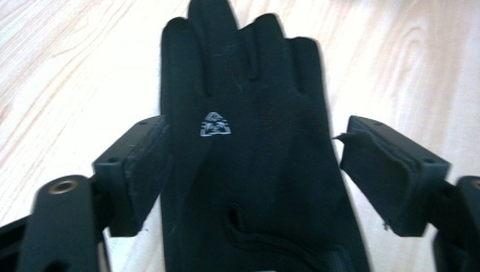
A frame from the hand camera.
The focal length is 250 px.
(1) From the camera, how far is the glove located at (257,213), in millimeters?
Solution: 133
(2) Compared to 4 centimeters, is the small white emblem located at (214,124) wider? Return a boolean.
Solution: False
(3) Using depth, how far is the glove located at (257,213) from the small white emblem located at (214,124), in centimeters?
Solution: 6
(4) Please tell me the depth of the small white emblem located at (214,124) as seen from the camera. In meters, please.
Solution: 0.16
